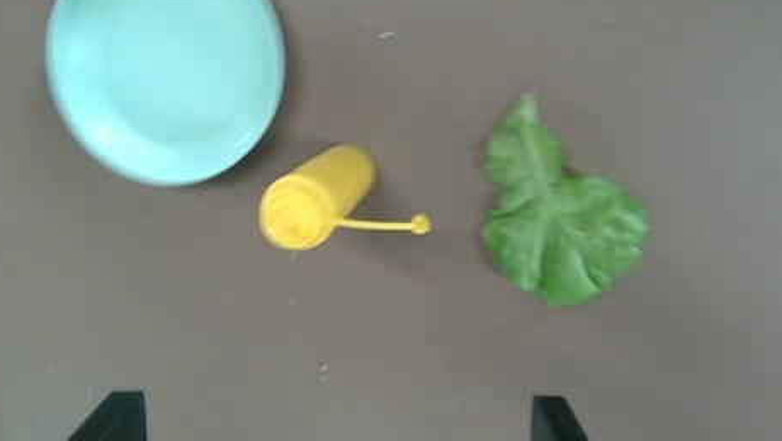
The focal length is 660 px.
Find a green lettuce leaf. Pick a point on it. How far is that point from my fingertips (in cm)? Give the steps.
Where the fingertips would meet: pixel (345, 411), depth ~ 16.4 cm
Green lettuce leaf: pixel (563, 232), depth ~ 51.9 cm
Forward = object depth - fingertip depth = 51.9 - 16.4 = 35.5 cm
Right of the fingertips ~ 14.9 cm
Down from the fingertips ~ -1.2 cm
Total distance = sqrt(forward**2 + right**2 + down**2) = sqrt(35.5**2 + 14.9**2 + (-1.2)**2) = 38.5 cm
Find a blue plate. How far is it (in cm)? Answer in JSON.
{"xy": [167, 57], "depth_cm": 54.6}
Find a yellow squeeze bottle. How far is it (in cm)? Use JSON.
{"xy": [306, 203], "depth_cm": 39.7}
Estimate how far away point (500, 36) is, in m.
0.507
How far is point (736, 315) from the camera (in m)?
0.521
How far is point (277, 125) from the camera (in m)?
0.547
